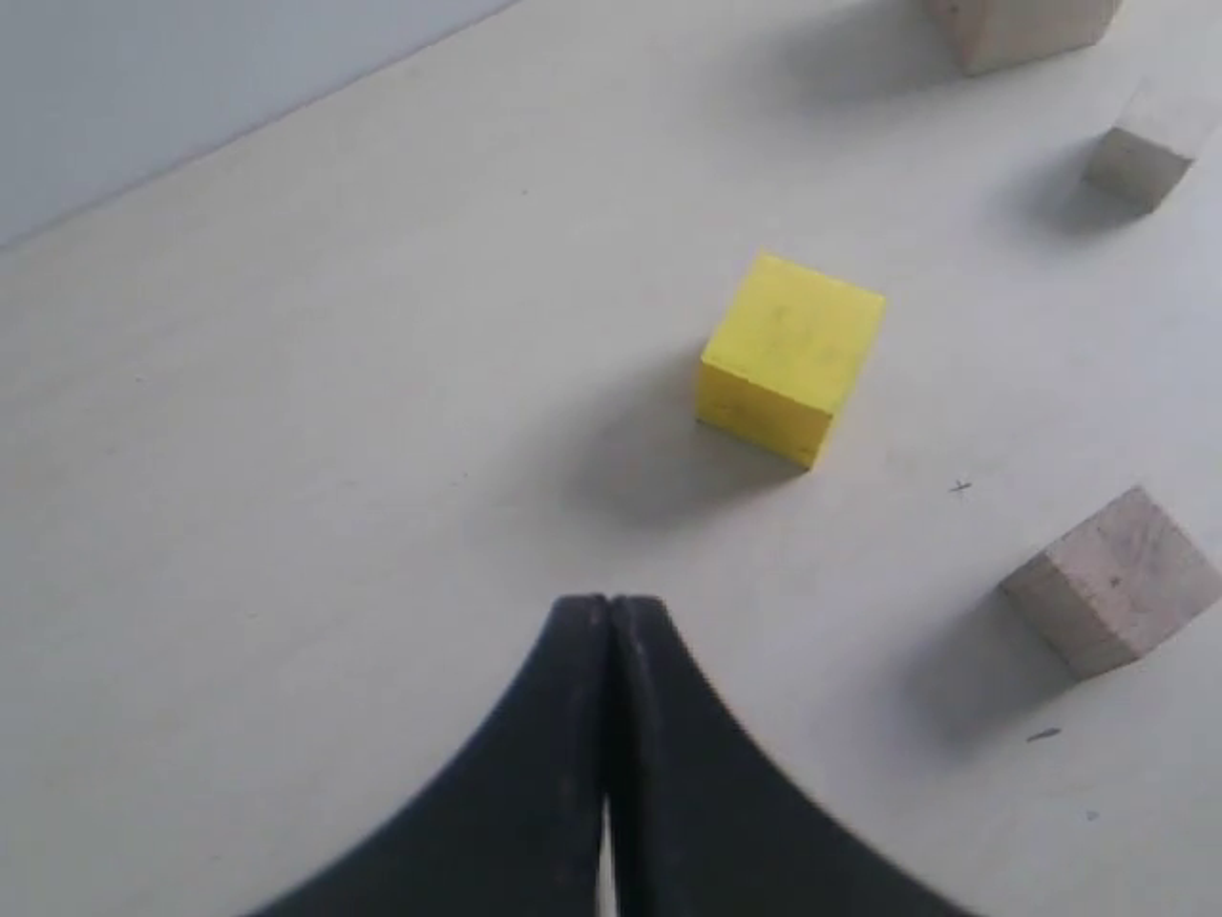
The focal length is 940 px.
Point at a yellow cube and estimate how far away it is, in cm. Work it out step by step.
Location: (783, 362)
Edge pixels: (747, 438), (820, 274)
Apparent size = sqrt((820 - 747)**2 + (438 - 274)**2) = 180 px
Physical size ~ 7.9 cm
Distance = focal length * physical size / apparent size = 940 * 7.9 / 180 = 41.3 cm
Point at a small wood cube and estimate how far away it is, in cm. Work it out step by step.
Location: (1114, 587)
Edge pixels: (1047, 638), (1184, 535)
Apparent size = sqrt((1184 - 1047)**2 + (638 - 535)**2) = 171 px
Physical size ~ 6.5 cm
Distance = focal length * physical size / apparent size = 940 * 6.5 / 171 = 35.7 cm
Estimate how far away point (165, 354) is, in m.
0.475
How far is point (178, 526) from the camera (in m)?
0.435
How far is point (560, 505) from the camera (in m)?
0.428
